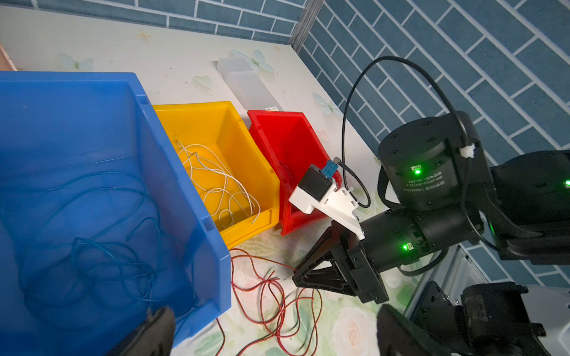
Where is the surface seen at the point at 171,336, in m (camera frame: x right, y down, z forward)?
(-0.040, 0.053, 0.070)

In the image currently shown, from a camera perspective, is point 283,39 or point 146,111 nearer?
point 146,111

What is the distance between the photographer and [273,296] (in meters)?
0.275

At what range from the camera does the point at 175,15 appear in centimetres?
47.5

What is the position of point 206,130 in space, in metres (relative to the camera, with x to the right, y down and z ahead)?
(-0.120, -0.065, 0.315)

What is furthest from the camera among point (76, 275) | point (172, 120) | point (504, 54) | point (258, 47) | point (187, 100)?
point (258, 47)

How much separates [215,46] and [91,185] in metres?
0.400

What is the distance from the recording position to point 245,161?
30.9 cm

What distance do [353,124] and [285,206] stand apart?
1.639 ft

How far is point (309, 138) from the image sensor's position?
1.232ft

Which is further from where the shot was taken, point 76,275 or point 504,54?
point 504,54

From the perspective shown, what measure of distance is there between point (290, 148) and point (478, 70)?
42.6 cm

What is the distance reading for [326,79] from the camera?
0.711m

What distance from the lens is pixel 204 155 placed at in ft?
1.086

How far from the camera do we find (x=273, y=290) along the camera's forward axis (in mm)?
279

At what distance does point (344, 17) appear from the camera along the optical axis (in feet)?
2.050

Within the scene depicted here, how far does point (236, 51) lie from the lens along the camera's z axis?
53.6 centimetres

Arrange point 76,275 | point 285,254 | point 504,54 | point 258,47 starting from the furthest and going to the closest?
point 258,47 > point 504,54 > point 285,254 > point 76,275

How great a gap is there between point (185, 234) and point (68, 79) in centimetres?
16.1

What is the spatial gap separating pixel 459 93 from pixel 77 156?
27.44 inches

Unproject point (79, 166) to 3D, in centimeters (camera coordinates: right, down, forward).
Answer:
(-24.3, -1.3, 23.8)

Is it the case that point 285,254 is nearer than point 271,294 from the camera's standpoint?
No

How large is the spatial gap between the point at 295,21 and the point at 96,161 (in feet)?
2.182
